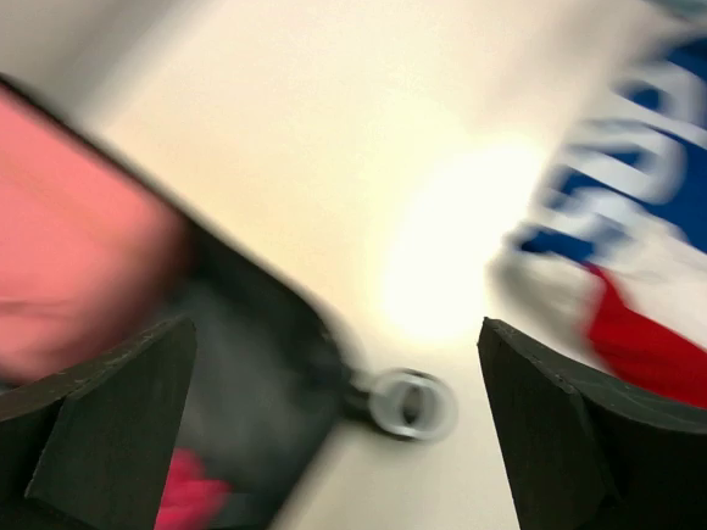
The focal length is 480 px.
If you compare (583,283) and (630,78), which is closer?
(583,283)

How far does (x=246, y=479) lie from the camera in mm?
367

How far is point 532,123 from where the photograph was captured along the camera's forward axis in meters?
0.46

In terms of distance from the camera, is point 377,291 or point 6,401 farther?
point 377,291

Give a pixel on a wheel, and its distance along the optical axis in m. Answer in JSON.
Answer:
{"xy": [411, 402], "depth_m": 0.361}

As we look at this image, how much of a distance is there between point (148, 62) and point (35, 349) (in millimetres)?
337

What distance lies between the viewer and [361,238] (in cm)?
44.1

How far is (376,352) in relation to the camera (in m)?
0.41

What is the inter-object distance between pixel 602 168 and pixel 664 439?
40.5cm

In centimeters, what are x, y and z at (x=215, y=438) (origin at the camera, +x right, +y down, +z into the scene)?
(-11.1, 13.9, 38.0)

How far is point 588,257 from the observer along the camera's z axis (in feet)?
1.23

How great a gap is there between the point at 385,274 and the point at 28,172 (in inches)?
10.92

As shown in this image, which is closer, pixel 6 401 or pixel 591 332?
pixel 6 401

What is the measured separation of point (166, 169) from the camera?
467mm

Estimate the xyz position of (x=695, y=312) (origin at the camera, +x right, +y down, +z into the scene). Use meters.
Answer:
(0.279, 0.039, 0.381)

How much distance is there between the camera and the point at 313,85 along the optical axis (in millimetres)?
480

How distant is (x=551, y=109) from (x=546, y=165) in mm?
60

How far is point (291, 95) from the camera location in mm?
479
